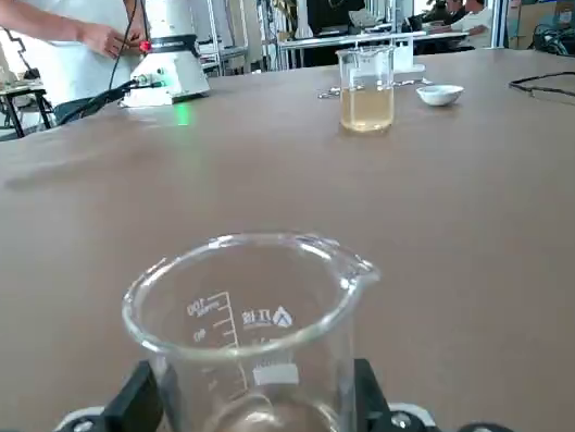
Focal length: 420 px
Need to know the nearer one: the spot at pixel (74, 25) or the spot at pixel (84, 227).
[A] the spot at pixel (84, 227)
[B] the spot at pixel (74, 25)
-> A
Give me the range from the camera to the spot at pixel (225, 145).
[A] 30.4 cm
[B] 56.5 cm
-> B
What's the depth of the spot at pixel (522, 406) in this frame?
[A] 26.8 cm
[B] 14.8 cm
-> B
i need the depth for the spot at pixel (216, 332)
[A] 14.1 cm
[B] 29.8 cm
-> A
